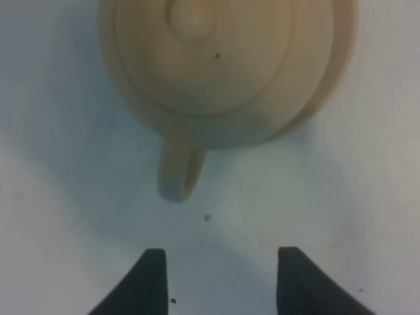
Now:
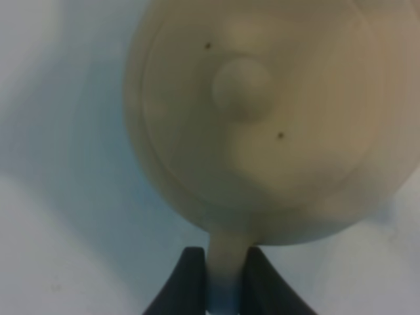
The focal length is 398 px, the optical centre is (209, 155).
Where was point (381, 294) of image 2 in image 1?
[312, 195]
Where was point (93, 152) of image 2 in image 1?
[74, 66]
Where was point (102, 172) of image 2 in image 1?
[82, 85]
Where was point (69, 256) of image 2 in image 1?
[45, 162]
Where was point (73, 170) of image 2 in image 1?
[54, 82]
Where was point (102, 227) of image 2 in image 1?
[79, 136]
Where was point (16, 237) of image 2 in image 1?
out of view
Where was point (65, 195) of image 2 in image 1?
[45, 106]
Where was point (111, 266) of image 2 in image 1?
[85, 171]
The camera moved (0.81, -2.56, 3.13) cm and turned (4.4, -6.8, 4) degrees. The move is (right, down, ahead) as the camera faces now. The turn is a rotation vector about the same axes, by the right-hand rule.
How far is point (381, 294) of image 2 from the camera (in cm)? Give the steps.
Match in image 1: (312, 195)
Lens distortion: small
Without the rotation = (312, 195) rotated by (-4.4, 6.8, -4) degrees = (369, 219)
Shift in y = 219 - 294 = -75 px
Pixels from centre = 219 - 155 = 64 px
Depth = (focal length * move down - pixels from centre * move ahead) / shift = (398 * (-2.56) - 64 * 3.13) / (-75) = (-1018.88 - 200.32) / (-75) = -1219.2 / (-75) = 16.3 cm
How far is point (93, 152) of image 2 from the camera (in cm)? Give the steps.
Match in image 1: (74, 66)
Lens distortion: small
Without the rotation = (74, 66) rotated by (-4.4, 6.8, -4) degrees = (122, 108)
Shift in y = 108 - 152 = -44 px
Pixels from centre = 108 - 155 = -47 px
Depth = (focal length * move down - pixels from centre * move ahead) / shift = (398 * (-2.56) - (-47) * 3.13) / (-44) = (-1018.88 - (-147.11)) / (-44) = -871.77 / (-44) = 19.8 cm
